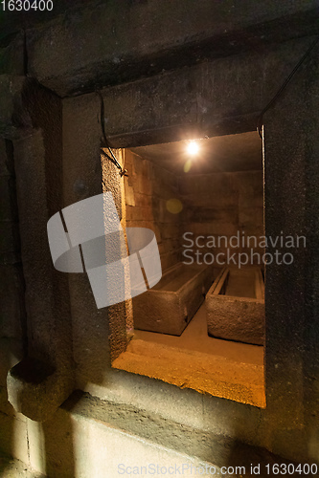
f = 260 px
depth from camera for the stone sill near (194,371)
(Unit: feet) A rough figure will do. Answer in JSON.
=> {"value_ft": 5}
